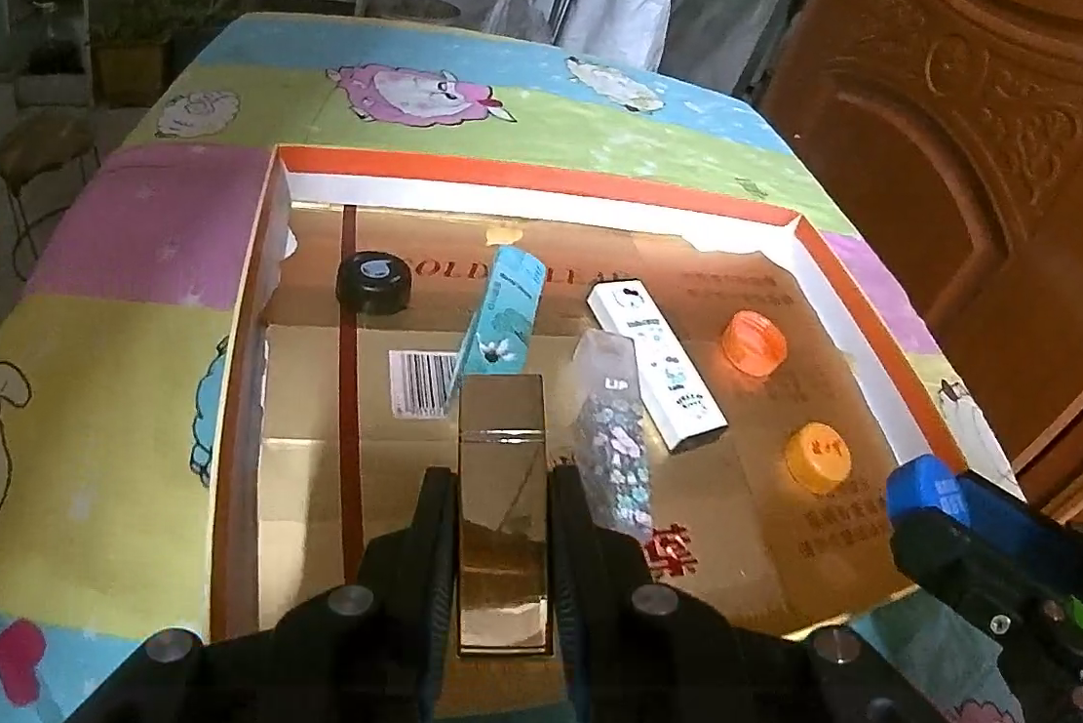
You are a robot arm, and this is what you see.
Input: Seen through the front of a slide of this image, which side holds the black cap seen at 373,279, right or left?
Output: Left
Input: If the photo were flipped vertically, which side would the black cap seen at 373,279 be on, right or left?
Output: Left
